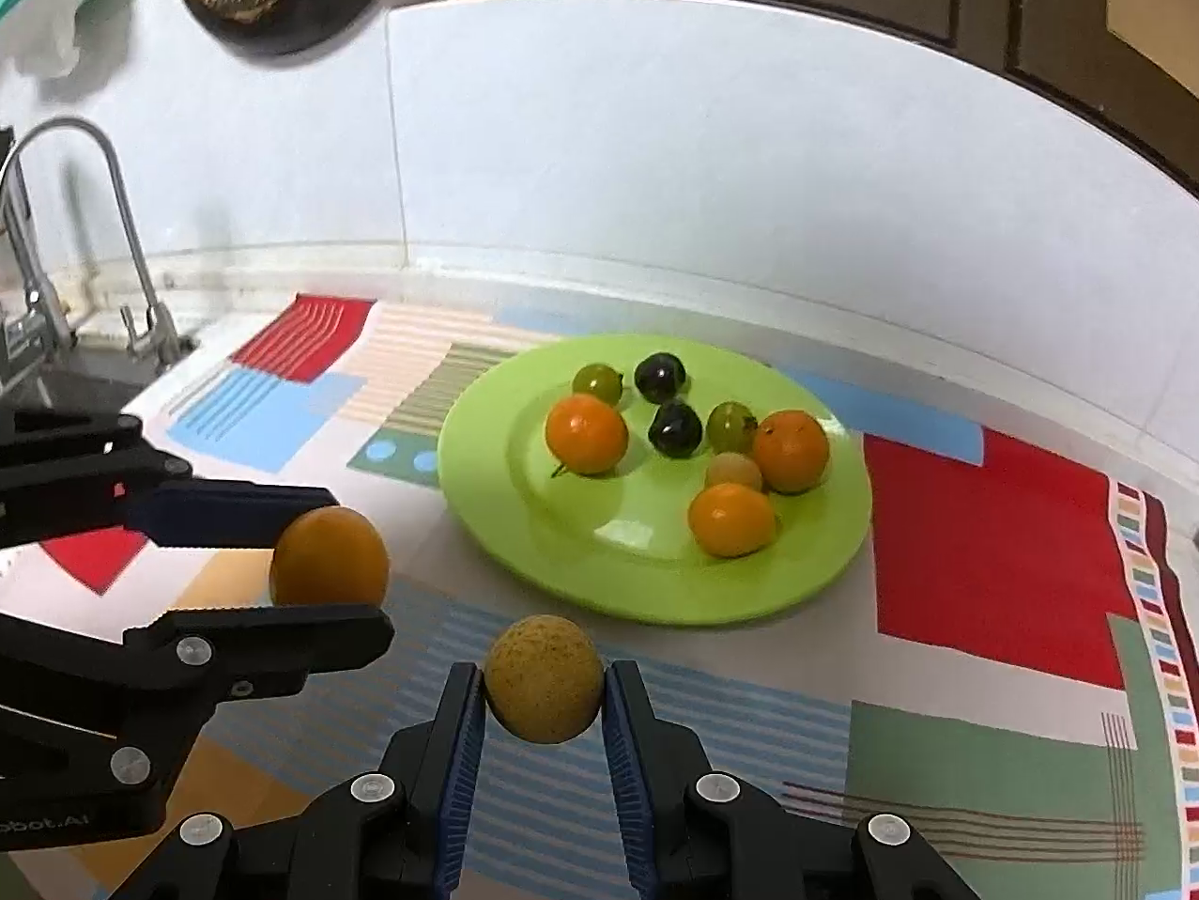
(1) How wide does the tan speckled fruit at [542, 672] measure in cm? Digits only.
Solution: 2.3
(2) Is the yellowish fruit at [730, 468] or is the tan speckled fruit at [542, 672] the farther one from the camera?
Solution: yellowish fruit
(3) From this vantage point, how far off is the tap at [161, 336] in cm? Digits only.
Solution: 41.0
